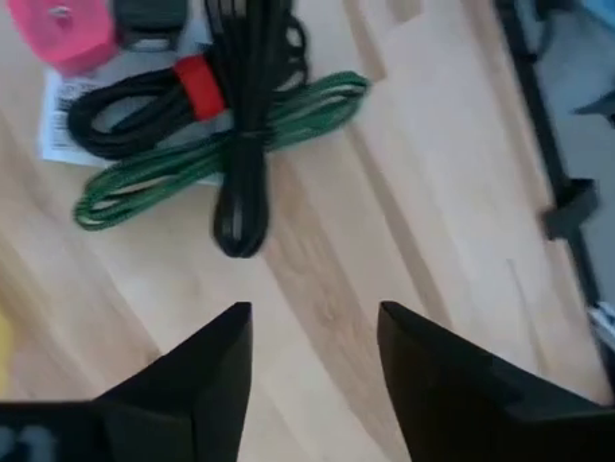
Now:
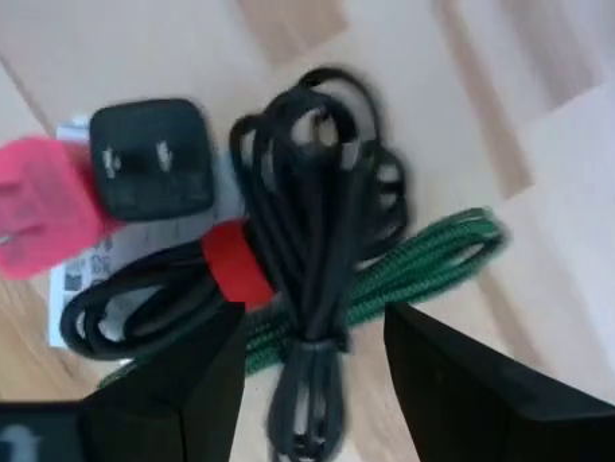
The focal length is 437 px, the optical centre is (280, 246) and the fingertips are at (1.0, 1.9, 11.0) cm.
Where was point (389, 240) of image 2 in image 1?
[295, 84]
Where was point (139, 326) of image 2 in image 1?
[124, 123]
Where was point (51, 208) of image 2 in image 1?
[79, 10]
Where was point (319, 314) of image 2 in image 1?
[254, 112]
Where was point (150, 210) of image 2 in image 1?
[150, 20]
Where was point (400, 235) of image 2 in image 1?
[302, 84]
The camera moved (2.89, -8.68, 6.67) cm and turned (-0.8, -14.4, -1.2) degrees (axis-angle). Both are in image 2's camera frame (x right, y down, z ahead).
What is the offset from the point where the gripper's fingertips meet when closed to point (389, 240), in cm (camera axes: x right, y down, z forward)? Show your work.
Same point in image 1: (295, 84)
Lens distortion: small
Without the rotation = (295, 84) rotated by (0.8, 14.4, 1.2) degrees = (412, 71)
Disparity in y = 71 - 240 = -169 px
Pixels from centre = 71 - 246 = -175 px
Depth = (focal length * move down - pixels from centre * move ahead) / disparity = (437 * (-8.68) - (-175) * 6.67) / (-169) = (-3793.16 - (-1167.25)) / (-169) = -2625.91 / (-169) = 15.5 cm
Right of the camera = (x - centre x) * depth / focal length = (389 - 280) * 15.5 / 437 = 3.9 cm
Down from the camera = (y - centre y) * depth / focal length = (240 - 246) * 15.5 / 437 = -0.2 cm
From the fingertips = (right, down, depth) - fingertips = (3.9, -0.2, 15.5) - (1.0, 1.9, 11.0) = (2.9, -2.1, 4.5) cm
Would closing now pinch that exact spot? no
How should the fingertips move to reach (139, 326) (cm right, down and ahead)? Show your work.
Same point in image 1: (124, 123)
Lens distortion: small
Without the rotation = (124, 123) rotated by (0.8, 14.4, 1.2) degrees = (242, 121)
Disparity in y = 121 - 326 = -205 px
Pixels from centre = 121 - 246 = -125 px
Depth = (focal length * move down - pixels from centre * move ahead) / disparity = (437 * (-8.68) - (-125) * 6.67) / (-205) = (-3793.16 - (-833.75)) / (-205) = -2959.41 / (-205) = 14.4 cm
Right of the camera = (x - centre x) * depth / focal length = (139 - 280) * 14.4 / 437 = -4.6 cm
Down from the camera = (y - centre y) * depth / focal length = (326 - 246) * 14.4 / 437 = 2.6 cm
From the fingertips = (right, down, depth) - fingertips = (-4.6, 2.6, 14.4) - (1.0, 1.9, 11.0) = (-5.6, 0.7, 3.4) cm
Would closing now pinch that exact spot? no
